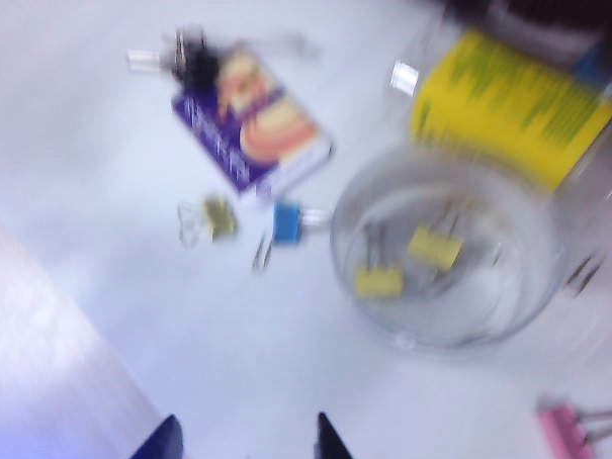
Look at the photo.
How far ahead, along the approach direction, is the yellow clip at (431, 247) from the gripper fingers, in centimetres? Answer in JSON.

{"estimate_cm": 15.2}

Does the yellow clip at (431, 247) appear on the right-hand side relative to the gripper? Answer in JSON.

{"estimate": true}

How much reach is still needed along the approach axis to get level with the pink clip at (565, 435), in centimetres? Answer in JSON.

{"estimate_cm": 7.6}

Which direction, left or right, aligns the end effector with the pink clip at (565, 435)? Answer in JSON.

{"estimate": "right"}

